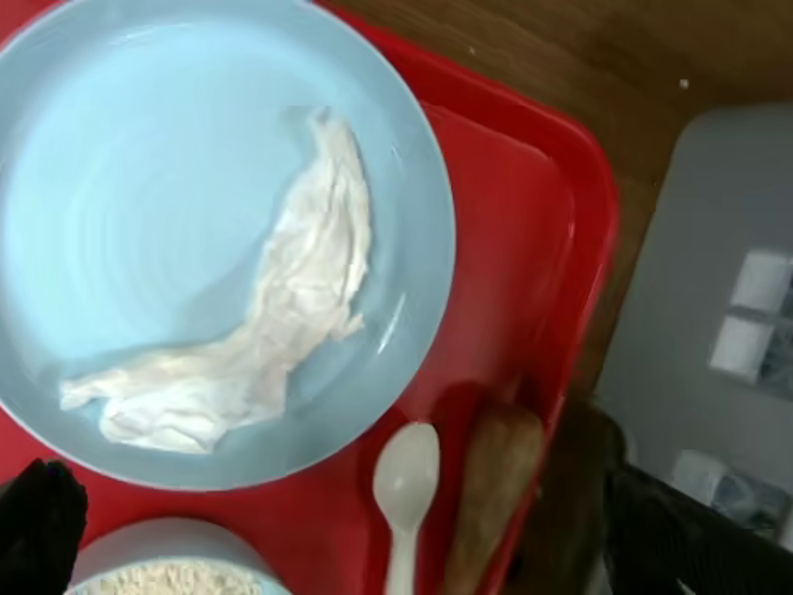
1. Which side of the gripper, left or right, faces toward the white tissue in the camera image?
Left
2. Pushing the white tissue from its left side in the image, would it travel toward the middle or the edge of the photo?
The middle
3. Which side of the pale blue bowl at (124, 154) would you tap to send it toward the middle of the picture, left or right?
Left
